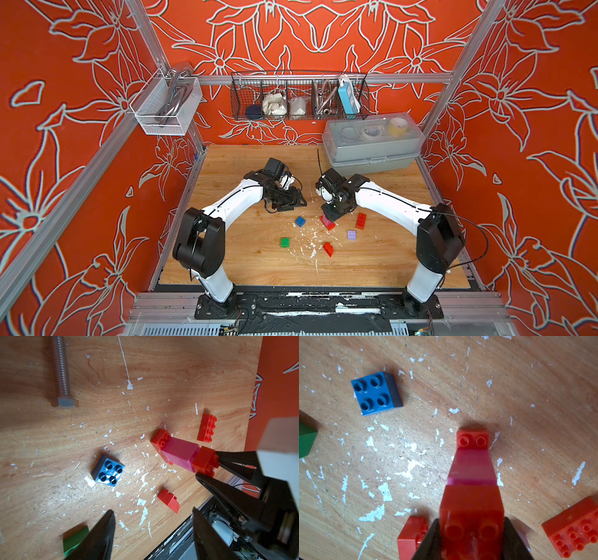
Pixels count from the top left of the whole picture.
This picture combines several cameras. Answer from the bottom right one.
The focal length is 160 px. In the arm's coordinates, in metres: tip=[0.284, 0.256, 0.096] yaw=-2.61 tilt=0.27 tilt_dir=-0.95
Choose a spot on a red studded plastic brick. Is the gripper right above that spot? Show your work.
Red studded plastic brick: pixel (472, 513)
Where the gripper would land: (472, 526)
Error right in the image ≈ 0.000 m
Error up in the image ≈ 0.024 m
Image right, in the arm's axes = (cos(yaw), sin(yaw)) = (cos(-2.61), sin(-2.61)) = (-0.862, -0.507)
Image up, in the arm's axes = (-sin(yaw), cos(yaw)) = (0.507, -0.862)
Move = error right × image right + error up × image up = 0.000 × (-0.862, -0.507) + 0.024 × (0.507, -0.862) = (0.012, -0.021) m
New position = tip + move = (0.284, 0.256) + (0.012, -0.021) = (0.296, 0.235) m
Length of the move = √(0.012² + (-0.021)²) = 0.024 m
Lined up (within 0.02 m)? 0.024 ≥ 0.02, so no
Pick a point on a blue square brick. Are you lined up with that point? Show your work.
Blue square brick: pixel (375, 392)
Where the gripper would land: (472, 526)
Error right in the image ≈ -0.091 m
Error up in the image ≈ 0.078 m
Image right, in the arm's axes = (cos(yaw), sin(yaw)) = (cos(-2.61), sin(-2.61)) = (-0.862, -0.507)
Image up, in the arm's axes = (-sin(yaw), cos(yaw)) = (0.507, -0.862)
Move = error right × image right + error up × image up = -0.091 × (-0.862, -0.507) + 0.078 × (0.507, -0.862) = (0.118, -0.021) m
New position = tip + move = (0.284, 0.256) + (0.118, -0.021) = (0.402, 0.235) m
Length of the move = √(0.118² + (-0.021)²) = 0.120 m
Lined up (within 0.02 m)? 0.120 ≥ 0.02, so no
